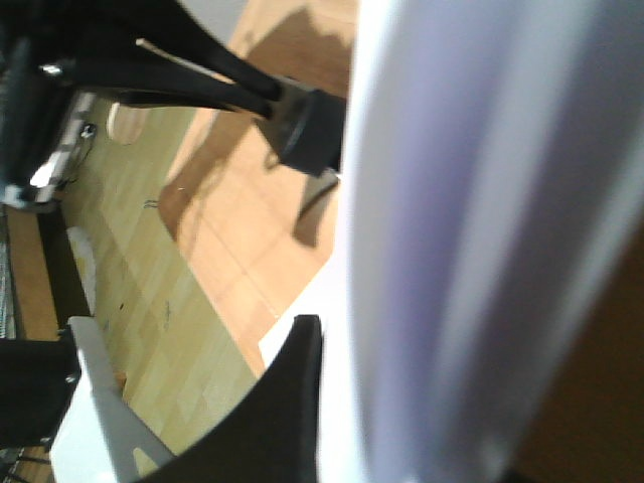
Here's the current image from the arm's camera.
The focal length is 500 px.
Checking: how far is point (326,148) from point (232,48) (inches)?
It comes to 12.0 in.
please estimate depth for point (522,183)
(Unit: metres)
It's roughly 0.114 m from the lens.
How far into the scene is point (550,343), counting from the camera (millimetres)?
That's 154 mm.
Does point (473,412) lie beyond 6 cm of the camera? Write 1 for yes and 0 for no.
1
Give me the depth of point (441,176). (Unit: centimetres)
The camera is 12.0 cm from point (441,176).
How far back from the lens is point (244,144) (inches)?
15.3 in, roughly.
